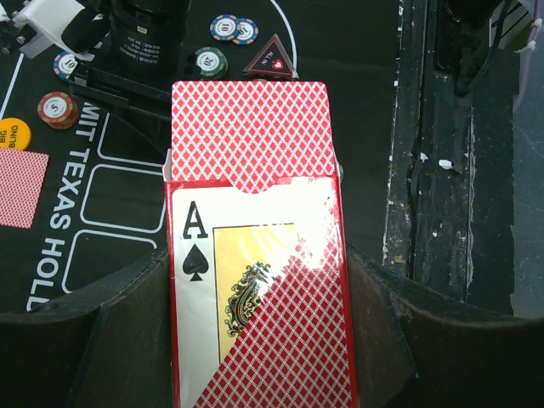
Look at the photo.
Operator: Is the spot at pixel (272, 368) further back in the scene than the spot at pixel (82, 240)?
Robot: No.
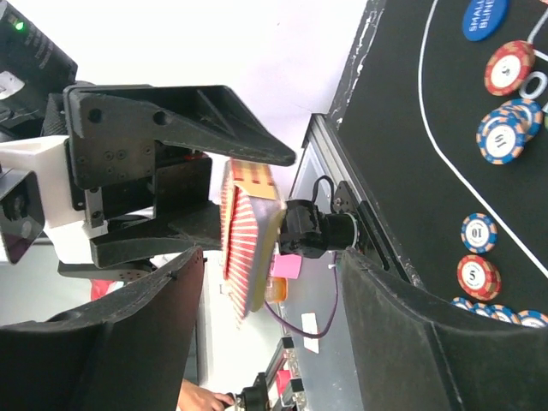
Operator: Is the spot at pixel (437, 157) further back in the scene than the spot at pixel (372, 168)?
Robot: No.
